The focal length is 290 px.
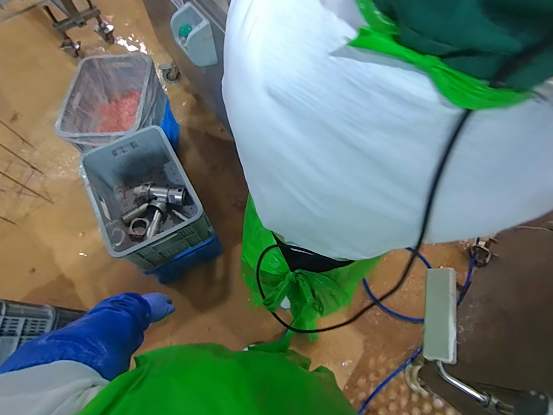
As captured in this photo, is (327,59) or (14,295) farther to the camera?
(14,295)

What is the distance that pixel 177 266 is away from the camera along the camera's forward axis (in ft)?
4.469

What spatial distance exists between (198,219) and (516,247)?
1.182m

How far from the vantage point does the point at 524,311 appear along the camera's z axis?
89.3 cm

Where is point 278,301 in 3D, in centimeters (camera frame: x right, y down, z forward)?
(0.3, 17.4, 53.4)

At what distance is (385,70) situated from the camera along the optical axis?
20.2 centimetres

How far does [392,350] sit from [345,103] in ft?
4.574

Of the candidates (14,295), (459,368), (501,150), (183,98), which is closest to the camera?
(501,150)

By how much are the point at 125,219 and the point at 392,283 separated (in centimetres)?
127.2

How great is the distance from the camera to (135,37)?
90.68 inches

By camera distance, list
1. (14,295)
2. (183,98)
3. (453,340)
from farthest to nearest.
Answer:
(183,98) > (14,295) > (453,340)

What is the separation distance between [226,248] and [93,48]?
1.813 meters

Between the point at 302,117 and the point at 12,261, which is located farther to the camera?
the point at 12,261

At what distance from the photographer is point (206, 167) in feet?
5.601

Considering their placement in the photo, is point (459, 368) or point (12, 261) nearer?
point (459, 368)

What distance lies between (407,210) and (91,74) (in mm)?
1645

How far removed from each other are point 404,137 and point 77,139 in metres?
1.391

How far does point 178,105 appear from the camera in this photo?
1955 millimetres

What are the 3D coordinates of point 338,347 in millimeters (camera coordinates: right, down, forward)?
(277, 628, 1296)

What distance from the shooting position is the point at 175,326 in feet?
4.408

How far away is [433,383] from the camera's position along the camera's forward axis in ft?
3.269

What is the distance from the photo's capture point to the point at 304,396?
36.6 cm

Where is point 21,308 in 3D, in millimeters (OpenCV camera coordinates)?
(-883, 350, 984)
